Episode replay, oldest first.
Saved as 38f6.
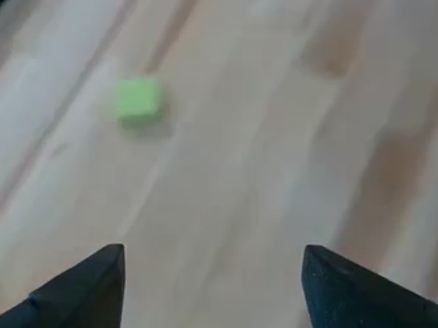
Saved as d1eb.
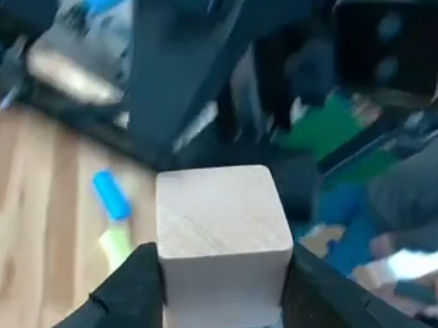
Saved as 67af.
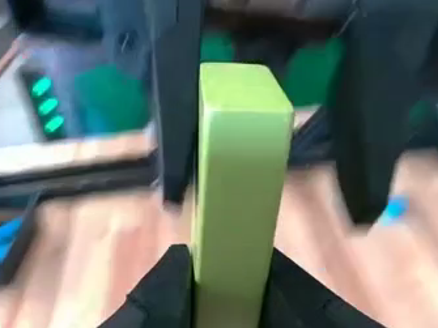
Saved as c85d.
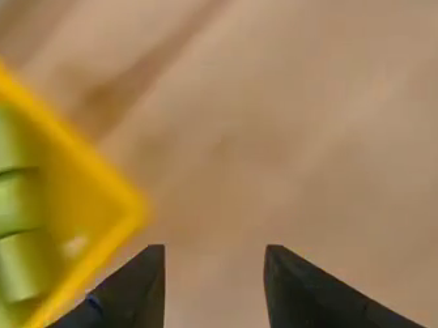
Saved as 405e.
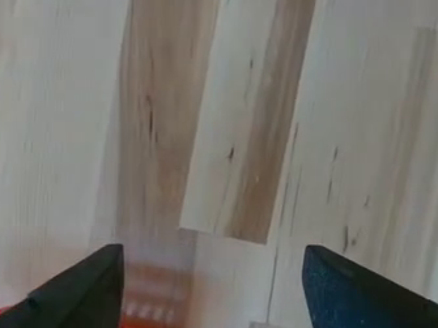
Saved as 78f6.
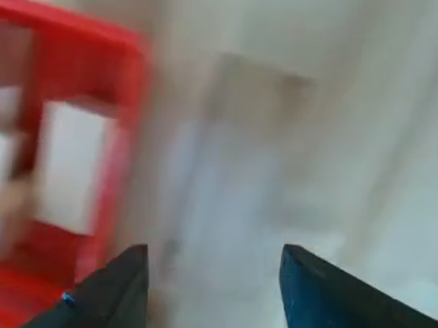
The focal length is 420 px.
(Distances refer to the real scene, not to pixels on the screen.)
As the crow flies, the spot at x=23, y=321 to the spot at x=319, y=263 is 6.7 inches.
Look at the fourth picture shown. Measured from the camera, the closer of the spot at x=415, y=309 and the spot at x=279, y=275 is the spot at x=279, y=275.
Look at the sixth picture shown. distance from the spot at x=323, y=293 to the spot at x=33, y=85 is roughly 7.3 inches
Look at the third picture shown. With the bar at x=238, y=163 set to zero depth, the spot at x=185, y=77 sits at 1.8 inches.
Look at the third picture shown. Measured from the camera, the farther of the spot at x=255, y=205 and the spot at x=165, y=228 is the spot at x=165, y=228.
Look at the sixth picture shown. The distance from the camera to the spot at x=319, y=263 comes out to 3.7 inches.
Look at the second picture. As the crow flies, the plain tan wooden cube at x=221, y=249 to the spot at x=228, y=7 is 3.2 inches.
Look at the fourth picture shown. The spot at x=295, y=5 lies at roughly 8.9 inches from the camera.
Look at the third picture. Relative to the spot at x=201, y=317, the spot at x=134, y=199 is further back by 22.3 inches.
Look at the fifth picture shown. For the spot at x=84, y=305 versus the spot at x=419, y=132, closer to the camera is the spot at x=84, y=305.
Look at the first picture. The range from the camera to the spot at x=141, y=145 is 12.8 inches.
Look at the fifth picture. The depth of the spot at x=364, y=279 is 3.4 inches.
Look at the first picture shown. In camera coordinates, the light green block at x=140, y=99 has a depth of 12.6 inches.
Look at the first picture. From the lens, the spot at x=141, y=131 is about 12.9 inches away.
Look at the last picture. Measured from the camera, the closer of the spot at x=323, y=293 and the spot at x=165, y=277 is the spot at x=323, y=293.
